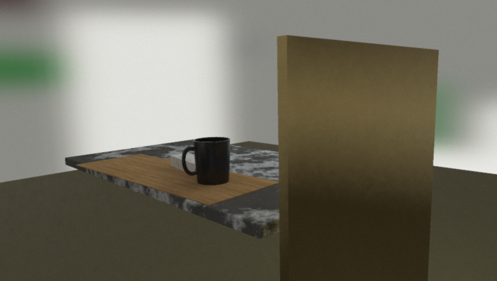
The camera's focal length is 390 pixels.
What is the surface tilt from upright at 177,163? about 0°
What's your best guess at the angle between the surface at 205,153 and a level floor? about 88°
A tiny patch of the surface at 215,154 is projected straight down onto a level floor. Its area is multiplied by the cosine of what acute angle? about 87°
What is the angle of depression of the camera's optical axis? about 9°
